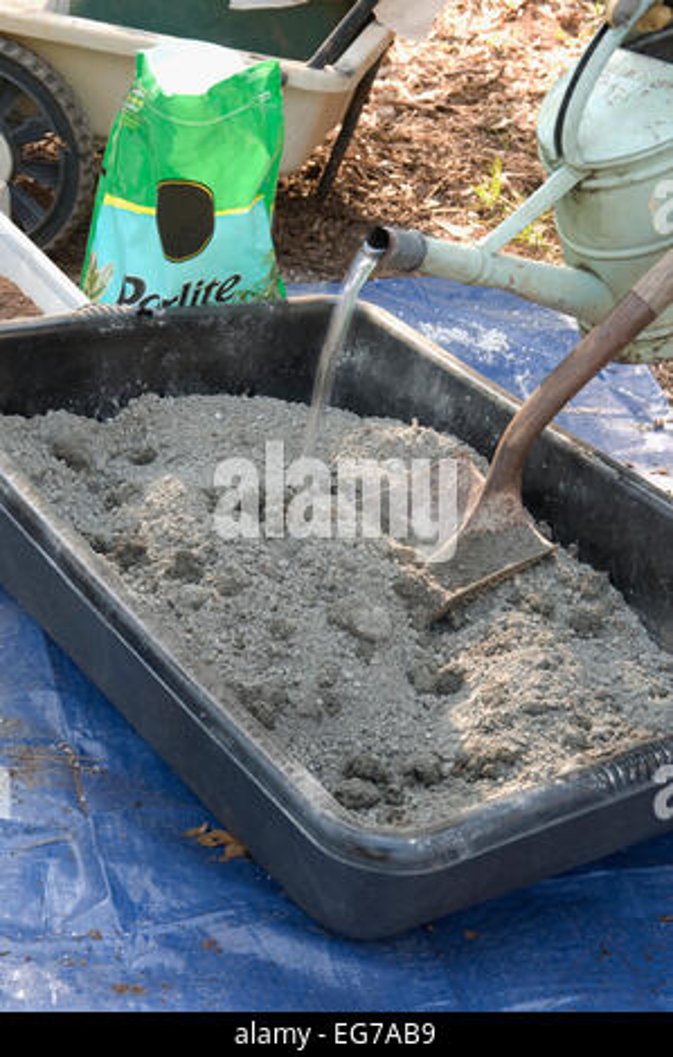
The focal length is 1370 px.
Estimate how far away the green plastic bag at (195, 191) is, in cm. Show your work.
Endpoints: (178, 40), (178, 306)
Real span: about 38.3 cm
Span in the image = 306 - 40 = 266 px
Distance = focal length * real span / span in the image = 1370 * 38.3 / 266 = 197.3 cm
